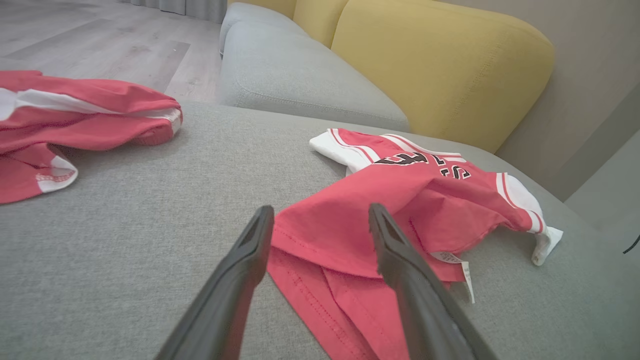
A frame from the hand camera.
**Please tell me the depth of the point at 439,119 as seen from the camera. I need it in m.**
0.745 m

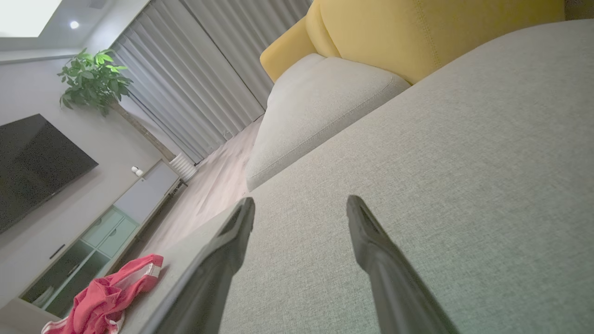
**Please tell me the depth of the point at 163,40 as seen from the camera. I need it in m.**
3.170 m

